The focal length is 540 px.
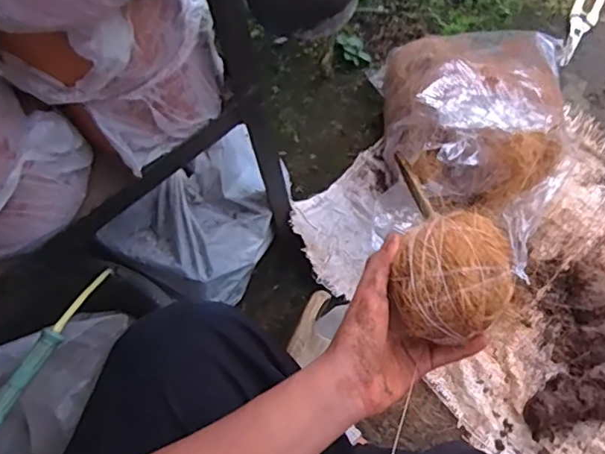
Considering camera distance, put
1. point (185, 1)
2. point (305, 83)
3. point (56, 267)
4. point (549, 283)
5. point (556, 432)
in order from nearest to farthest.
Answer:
point (185, 1) < point (56, 267) < point (556, 432) < point (549, 283) < point (305, 83)

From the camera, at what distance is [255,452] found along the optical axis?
0.371 m

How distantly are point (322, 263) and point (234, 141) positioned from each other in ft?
0.661

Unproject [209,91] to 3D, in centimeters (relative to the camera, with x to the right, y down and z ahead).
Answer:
(-7.7, -11.4, 50.8)

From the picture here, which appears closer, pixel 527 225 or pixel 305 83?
pixel 527 225

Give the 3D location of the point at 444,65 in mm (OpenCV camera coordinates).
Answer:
(194, -212, 743)

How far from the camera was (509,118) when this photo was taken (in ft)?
2.270

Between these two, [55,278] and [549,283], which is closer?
[55,278]

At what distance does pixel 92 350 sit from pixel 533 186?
573 mm

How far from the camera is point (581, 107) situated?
2.820 ft

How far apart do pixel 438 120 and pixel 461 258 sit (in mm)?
363

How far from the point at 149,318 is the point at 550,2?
35.44 inches

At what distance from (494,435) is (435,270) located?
1.391ft

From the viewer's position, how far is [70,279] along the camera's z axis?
0.549 meters

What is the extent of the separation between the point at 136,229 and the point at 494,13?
71.0 cm

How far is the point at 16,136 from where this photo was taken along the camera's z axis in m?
0.424

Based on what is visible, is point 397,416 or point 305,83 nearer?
point 397,416

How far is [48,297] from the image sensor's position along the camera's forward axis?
0.542 metres

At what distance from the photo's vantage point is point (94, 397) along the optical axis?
456 millimetres

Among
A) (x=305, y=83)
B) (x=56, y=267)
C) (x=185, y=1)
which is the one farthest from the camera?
(x=305, y=83)

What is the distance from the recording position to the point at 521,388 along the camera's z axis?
0.694 meters

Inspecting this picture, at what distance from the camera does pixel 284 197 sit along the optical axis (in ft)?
2.418

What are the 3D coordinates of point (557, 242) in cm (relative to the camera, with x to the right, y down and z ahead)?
(38.4, 2.4, 77.8)
